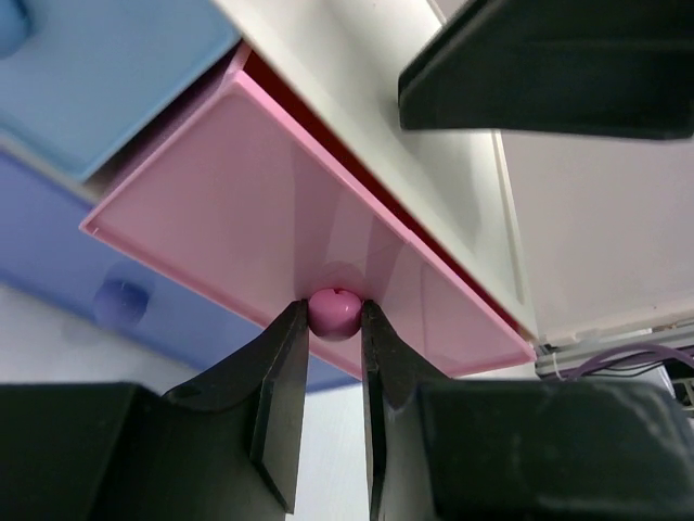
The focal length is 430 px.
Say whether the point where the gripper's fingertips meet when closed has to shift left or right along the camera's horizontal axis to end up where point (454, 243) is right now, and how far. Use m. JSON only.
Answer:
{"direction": "right", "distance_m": 0.039}

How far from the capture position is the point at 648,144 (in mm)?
458

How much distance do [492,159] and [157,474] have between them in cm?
22.0

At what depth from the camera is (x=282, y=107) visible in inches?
3.64

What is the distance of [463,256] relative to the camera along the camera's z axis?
13.2 centimetres

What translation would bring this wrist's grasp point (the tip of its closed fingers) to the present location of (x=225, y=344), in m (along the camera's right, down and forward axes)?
(-0.052, 0.020, 0.048)

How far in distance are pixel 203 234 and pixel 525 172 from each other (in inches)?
18.55

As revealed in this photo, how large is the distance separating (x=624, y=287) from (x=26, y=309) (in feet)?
2.19

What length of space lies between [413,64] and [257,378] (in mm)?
108

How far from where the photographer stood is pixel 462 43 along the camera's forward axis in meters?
0.11

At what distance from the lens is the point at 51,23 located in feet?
0.28

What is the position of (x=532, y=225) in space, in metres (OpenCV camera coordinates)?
(0.240, -0.047, 0.558)

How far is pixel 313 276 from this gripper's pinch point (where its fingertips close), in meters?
0.02

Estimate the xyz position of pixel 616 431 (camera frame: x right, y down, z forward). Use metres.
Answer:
(0.020, 0.013, 0.031)

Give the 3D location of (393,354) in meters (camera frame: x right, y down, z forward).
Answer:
(0.009, 0.021, 0.096)

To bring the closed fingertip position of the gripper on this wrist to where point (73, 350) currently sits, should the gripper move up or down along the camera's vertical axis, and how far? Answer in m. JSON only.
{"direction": "down", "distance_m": 0.020}

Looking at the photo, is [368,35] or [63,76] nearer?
[63,76]

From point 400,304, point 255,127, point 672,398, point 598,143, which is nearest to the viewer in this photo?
point 672,398

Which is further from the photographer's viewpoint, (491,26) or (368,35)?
(368,35)

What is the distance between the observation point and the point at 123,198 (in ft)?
0.35

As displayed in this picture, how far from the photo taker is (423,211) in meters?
0.12

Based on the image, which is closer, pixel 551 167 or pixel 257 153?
pixel 257 153

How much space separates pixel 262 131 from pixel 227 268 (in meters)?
0.05

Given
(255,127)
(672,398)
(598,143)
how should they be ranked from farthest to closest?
(598,143)
(255,127)
(672,398)

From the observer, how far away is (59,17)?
85 millimetres

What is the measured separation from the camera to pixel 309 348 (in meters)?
0.17

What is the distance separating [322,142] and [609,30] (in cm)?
7.2
